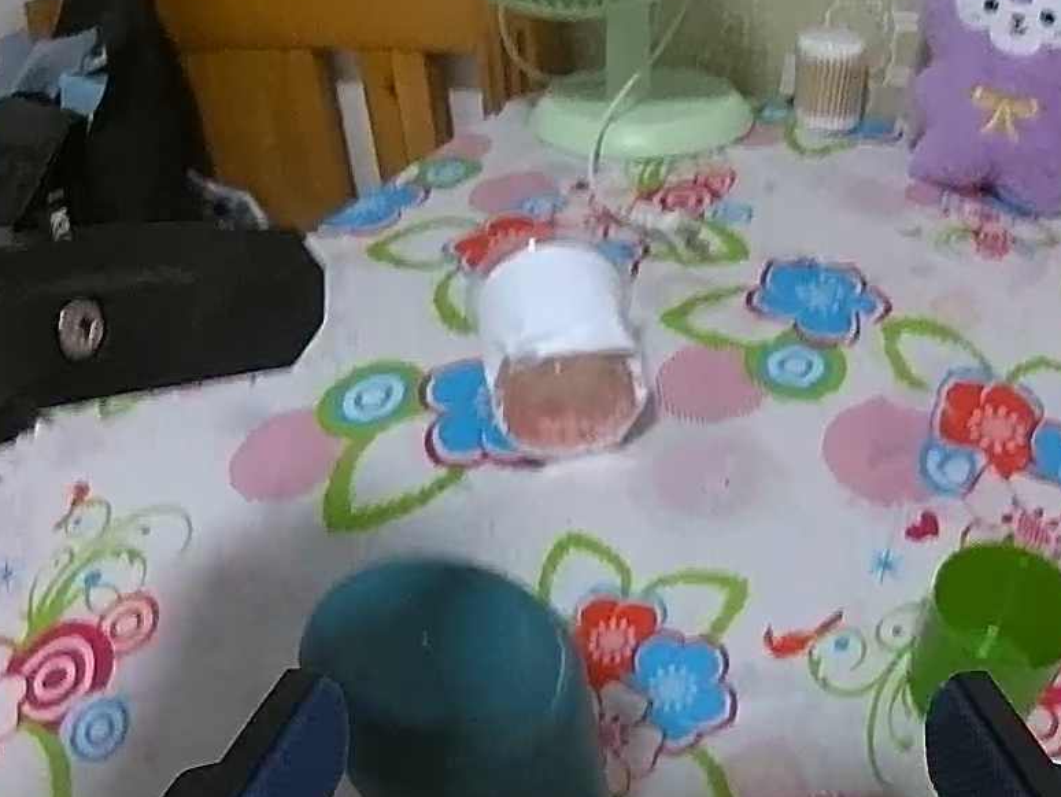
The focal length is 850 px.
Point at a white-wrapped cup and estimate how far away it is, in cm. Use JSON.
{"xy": [561, 355], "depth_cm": 32.1}
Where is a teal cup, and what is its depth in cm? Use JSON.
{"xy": [462, 683], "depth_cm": 15.9}
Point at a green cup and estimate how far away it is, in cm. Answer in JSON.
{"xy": [1002, 609], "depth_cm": 27.0}
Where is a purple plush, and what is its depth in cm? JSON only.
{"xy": [1019, 8], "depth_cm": 46.5}
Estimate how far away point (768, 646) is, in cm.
28.8
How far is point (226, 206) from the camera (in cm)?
97.4
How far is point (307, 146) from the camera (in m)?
0.91
